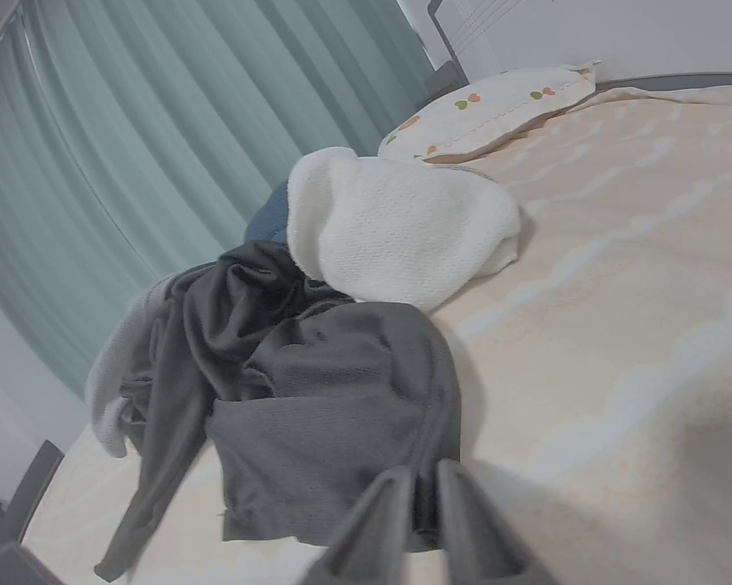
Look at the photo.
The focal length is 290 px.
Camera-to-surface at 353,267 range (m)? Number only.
0.179
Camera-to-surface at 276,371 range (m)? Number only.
0.155
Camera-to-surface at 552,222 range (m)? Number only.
0.163
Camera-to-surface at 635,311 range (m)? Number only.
0.083
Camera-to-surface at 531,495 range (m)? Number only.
0.063
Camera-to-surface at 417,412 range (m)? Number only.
0.100
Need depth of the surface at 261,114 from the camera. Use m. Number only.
1.199
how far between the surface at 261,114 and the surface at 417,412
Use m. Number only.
1.465
